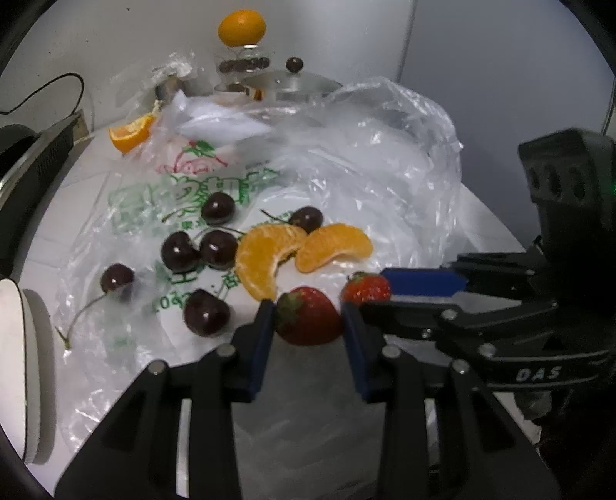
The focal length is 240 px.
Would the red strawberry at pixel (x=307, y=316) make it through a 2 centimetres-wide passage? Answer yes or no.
No.
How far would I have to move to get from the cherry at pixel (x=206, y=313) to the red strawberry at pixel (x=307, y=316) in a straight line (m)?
About 0.057 metres, straight-line.
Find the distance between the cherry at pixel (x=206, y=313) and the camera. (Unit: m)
The depth is 0.118 metres.
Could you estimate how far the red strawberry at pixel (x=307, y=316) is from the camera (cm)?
Roughly 10.6 centimetres from the viewpoint.
